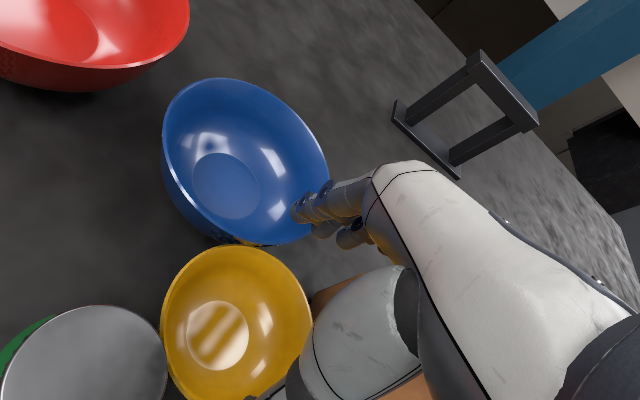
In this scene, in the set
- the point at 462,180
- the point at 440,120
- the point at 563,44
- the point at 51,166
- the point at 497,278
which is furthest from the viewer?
the point at 563,44

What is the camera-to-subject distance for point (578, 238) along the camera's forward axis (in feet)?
2.445

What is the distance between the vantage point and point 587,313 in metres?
0.071

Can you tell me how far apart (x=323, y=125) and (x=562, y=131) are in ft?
12.486

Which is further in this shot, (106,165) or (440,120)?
(440,120)

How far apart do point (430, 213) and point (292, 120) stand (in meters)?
0.202

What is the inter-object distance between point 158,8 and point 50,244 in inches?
6.72

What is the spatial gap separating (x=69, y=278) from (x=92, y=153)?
0.077 m

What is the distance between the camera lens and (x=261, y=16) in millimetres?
400

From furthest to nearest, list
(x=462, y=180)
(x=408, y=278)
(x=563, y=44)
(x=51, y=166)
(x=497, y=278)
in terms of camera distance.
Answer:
(x=563, y=44) → (x=462, y=180) → (x=51, y=166) → (x=408, y=278) → (x=497, y=278)

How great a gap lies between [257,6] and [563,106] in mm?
3651

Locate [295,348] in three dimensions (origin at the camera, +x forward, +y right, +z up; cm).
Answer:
(23.0, -1.5, -8.9)

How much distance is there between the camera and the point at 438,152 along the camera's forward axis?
0.506 m

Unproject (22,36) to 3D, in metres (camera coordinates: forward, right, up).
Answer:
(0.229, -0.177, 0.097)

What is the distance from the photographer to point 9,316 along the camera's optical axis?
17.9cm

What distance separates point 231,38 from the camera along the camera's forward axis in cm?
35.6

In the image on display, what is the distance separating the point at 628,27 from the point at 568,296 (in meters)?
1.770

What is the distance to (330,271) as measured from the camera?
314 mm

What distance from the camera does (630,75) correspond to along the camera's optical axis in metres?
1.706

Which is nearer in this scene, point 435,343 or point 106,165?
point 435,343

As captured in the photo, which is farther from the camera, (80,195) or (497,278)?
(80,195)

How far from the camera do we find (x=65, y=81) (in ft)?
0.653

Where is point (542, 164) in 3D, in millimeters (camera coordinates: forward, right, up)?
(799, 461, 73)
